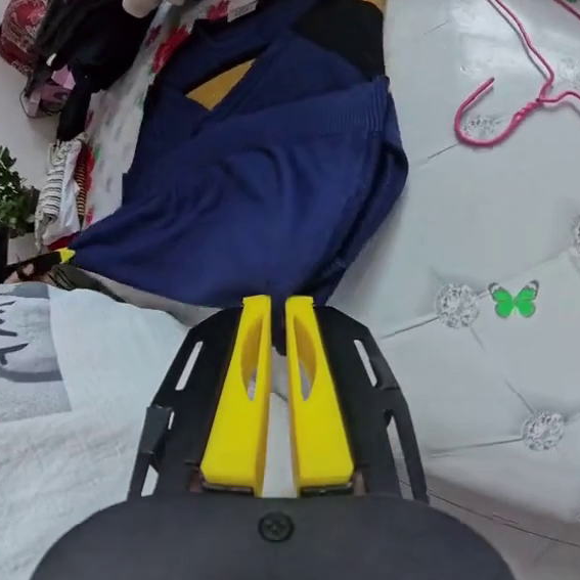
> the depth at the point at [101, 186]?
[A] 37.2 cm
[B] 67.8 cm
B
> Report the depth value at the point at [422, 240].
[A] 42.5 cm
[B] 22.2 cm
B
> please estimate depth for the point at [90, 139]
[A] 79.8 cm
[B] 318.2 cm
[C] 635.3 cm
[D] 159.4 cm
A
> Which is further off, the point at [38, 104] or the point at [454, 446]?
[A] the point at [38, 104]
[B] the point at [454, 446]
A
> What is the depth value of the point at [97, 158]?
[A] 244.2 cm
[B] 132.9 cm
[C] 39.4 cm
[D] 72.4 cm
D
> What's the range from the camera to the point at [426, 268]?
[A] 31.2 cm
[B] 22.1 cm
B
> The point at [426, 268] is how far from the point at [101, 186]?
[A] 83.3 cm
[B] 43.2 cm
A
